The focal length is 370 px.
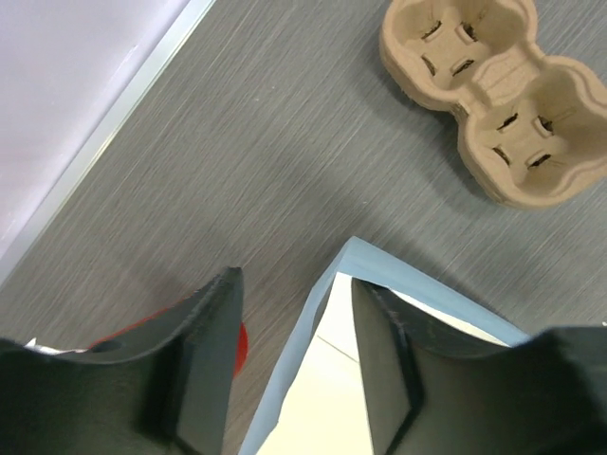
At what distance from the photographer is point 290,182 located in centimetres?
39.4

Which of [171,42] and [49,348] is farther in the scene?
[49,348]

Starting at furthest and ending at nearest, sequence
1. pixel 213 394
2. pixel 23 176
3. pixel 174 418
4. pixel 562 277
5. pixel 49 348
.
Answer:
pixel 49 348 > pixel 23 176 > pixel 562 277 > pixel 213 394 > pixel 174 418

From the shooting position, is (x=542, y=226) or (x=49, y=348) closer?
(x=542, y=226)

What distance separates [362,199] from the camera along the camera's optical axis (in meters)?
0.382

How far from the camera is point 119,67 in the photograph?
0.416 m

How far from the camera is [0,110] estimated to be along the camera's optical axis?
346 millimetres

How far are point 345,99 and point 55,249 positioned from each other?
387 mm

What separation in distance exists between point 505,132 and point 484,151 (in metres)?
0.051

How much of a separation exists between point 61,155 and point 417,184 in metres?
0.411

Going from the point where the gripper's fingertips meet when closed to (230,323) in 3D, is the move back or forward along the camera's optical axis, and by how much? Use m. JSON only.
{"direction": "back", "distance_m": 0.027}

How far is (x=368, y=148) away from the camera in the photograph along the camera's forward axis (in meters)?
0.379

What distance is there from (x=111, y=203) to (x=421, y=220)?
0.349m

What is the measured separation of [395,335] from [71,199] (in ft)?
1.552

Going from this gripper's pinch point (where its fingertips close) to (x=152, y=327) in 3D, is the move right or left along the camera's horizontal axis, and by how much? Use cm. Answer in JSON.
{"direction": "left", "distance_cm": 3.2}

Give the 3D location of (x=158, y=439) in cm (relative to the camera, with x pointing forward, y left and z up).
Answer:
(6.8, 2.7, -3.9)

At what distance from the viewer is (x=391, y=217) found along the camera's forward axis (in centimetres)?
37.8

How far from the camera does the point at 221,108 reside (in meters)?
0.404

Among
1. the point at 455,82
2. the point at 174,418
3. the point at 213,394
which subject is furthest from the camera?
the point at 455,82

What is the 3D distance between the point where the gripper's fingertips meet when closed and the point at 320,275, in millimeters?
246

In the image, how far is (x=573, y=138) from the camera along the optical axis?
0.313 m

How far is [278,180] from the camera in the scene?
396 millimetres

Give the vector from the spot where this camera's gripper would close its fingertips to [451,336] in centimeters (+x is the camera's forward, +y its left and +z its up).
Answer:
(-7.0, -3.5, -0.5)

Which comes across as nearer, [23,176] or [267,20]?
[267,20]

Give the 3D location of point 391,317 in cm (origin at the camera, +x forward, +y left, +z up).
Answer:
(9.2, -2.1, -2.2)

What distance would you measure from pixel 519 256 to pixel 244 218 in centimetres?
28.0

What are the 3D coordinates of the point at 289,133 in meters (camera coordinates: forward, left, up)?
(0.392, 0.015, 0.101)
